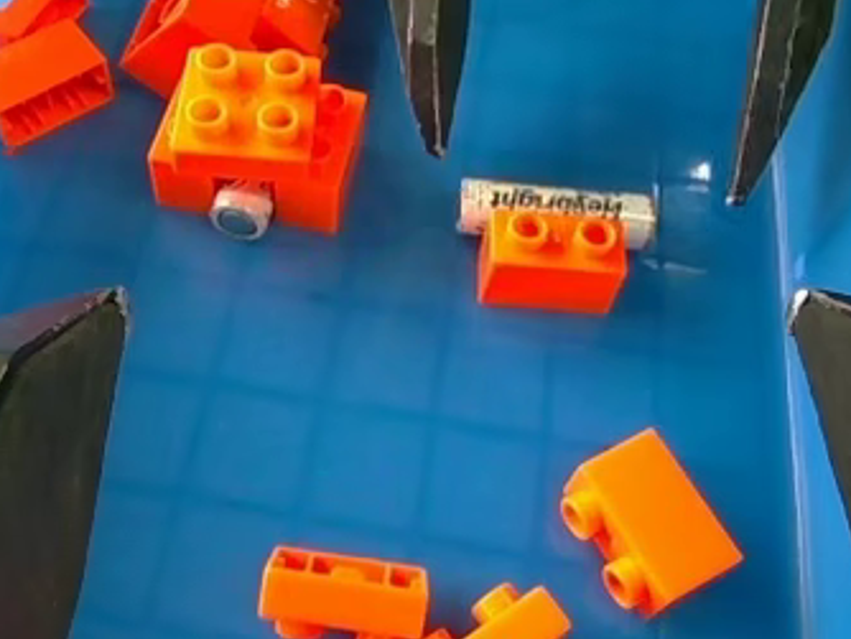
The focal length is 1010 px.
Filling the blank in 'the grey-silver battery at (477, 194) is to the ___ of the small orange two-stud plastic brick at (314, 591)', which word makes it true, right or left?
Right
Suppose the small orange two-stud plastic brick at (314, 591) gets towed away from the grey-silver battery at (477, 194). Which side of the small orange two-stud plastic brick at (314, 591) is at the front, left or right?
Left
